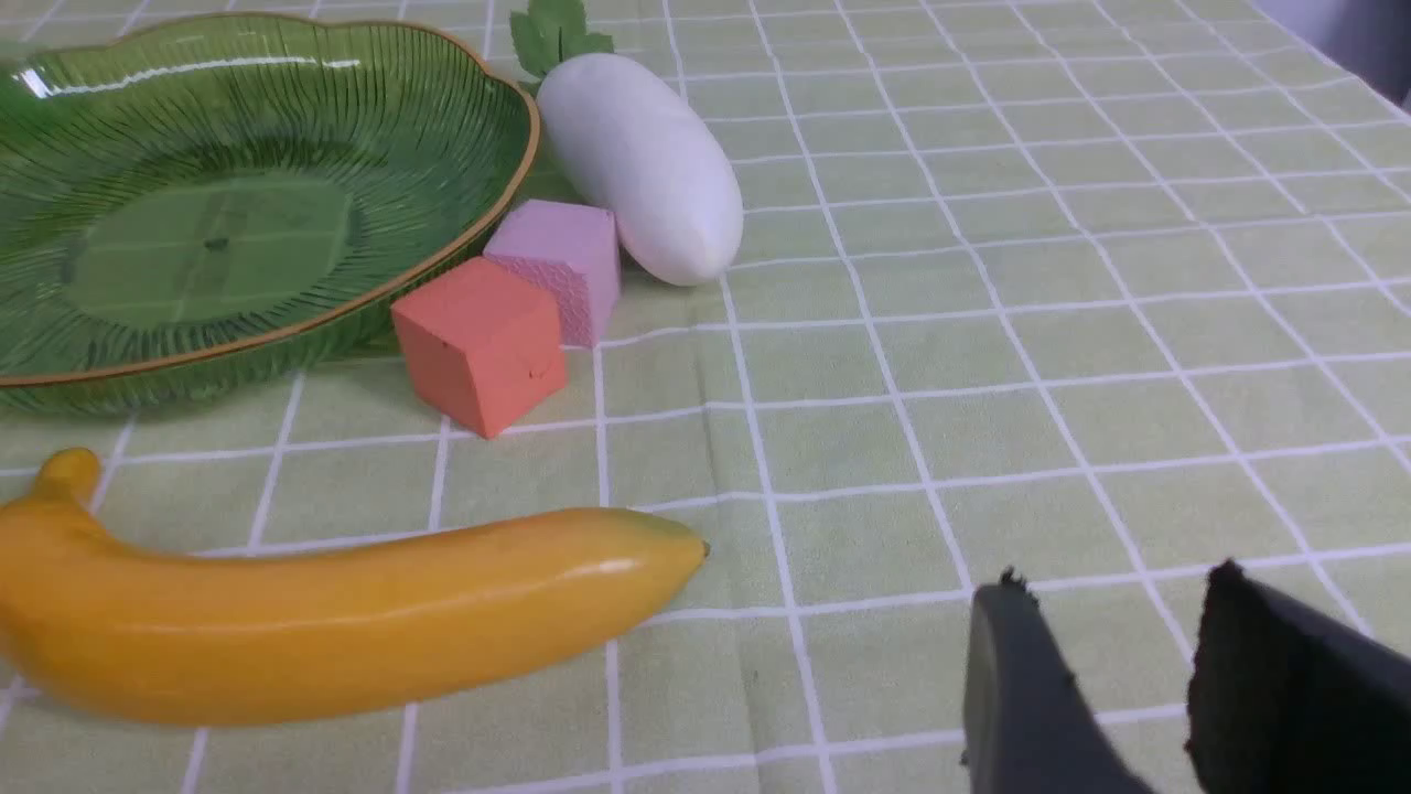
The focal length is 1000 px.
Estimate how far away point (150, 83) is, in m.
0.441
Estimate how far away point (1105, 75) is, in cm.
54.6
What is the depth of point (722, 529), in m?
0.303
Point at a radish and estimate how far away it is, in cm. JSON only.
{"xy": [639, 152], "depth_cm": 37.4}
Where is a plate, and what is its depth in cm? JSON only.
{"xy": [267, 161], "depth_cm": 45.1}
